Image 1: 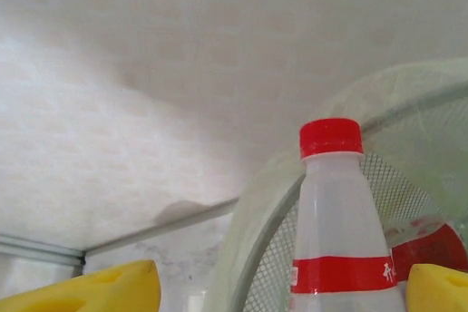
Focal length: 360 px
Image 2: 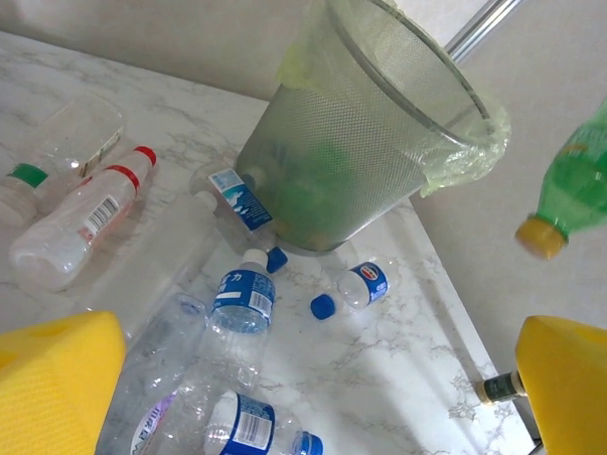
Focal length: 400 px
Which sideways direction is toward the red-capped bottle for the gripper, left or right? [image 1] right
